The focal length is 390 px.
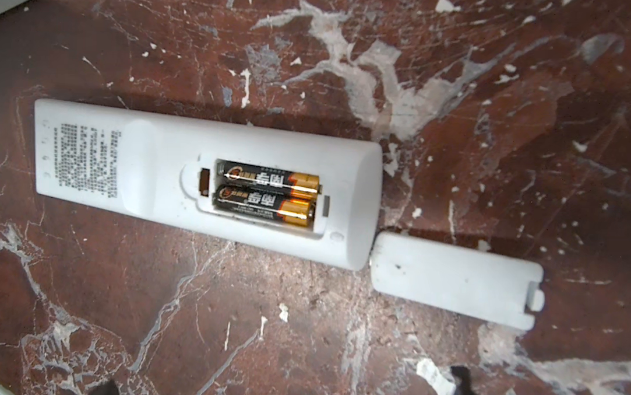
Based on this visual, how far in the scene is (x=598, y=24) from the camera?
14.2cm

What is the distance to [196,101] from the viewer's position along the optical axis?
18.6 cm

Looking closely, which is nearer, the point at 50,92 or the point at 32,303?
the point at 50,92

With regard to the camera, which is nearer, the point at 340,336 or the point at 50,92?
the point at 340,336

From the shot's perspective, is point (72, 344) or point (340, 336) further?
point (72, 344)

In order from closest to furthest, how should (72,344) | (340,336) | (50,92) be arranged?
(340,336), (50,92), (72,344)

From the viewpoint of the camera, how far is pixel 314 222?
160mm

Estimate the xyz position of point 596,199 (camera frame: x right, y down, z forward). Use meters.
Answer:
(0.100, 0.000, 0.152)

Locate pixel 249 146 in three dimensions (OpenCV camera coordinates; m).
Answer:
(-0.029, -0.020, 0.163)

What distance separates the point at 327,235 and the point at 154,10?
133mm

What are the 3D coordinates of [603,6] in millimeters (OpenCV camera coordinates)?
(96, -61, 141)

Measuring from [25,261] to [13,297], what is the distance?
0.03 meters

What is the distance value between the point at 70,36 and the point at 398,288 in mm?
206

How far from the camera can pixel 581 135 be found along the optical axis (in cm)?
15.0

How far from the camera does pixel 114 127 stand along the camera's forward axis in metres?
0.18

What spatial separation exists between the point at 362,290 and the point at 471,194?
0.198ft

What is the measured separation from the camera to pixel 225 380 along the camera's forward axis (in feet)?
0.69

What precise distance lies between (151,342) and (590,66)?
0.24 m

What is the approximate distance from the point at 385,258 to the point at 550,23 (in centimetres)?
10.1

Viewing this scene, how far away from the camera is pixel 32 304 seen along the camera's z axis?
0.24m

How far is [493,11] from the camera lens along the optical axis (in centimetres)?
14.9

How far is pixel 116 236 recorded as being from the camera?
21.3 cm

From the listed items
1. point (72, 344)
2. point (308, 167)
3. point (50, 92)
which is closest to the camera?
point (308, 167)
